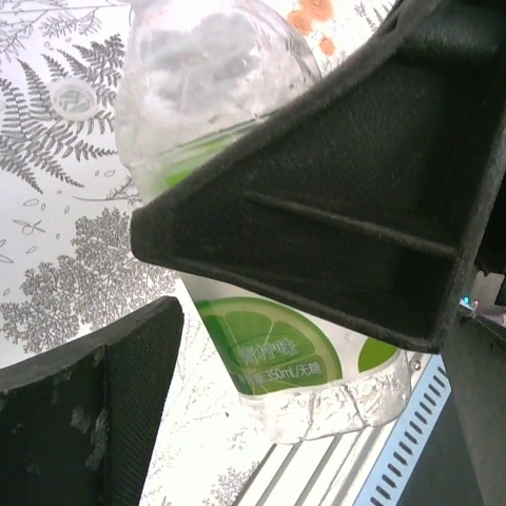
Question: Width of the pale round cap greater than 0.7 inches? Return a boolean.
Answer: True

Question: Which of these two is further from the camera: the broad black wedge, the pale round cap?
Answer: The pale round cap

